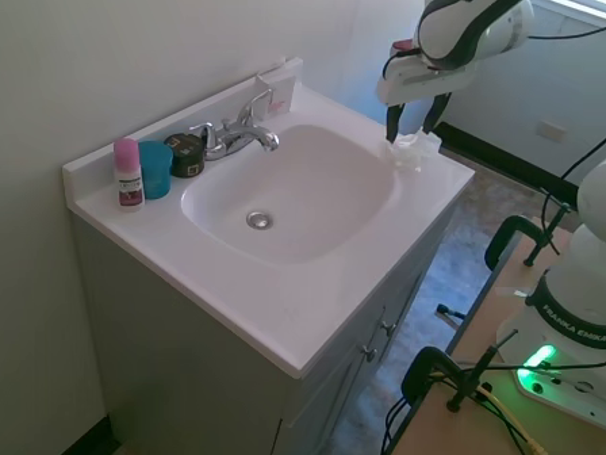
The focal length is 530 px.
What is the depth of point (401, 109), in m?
0.954
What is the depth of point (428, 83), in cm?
92.9
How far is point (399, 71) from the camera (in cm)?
87.8
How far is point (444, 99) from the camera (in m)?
0.992
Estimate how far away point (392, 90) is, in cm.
90.0
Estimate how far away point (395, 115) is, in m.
0.961
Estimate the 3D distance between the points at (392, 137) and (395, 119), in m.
0.043
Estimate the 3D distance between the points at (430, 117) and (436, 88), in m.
0.085
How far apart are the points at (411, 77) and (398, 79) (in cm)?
3.3
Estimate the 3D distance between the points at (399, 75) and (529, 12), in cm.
20.8
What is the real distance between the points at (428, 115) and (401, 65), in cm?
18.0
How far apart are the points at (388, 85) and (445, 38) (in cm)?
17.4
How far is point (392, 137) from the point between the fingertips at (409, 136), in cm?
5.3
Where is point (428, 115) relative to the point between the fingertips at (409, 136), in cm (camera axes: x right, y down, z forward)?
3.6, -3.9, -0.5
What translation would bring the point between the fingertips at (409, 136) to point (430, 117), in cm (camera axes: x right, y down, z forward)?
3.9, -3.5, -1.1
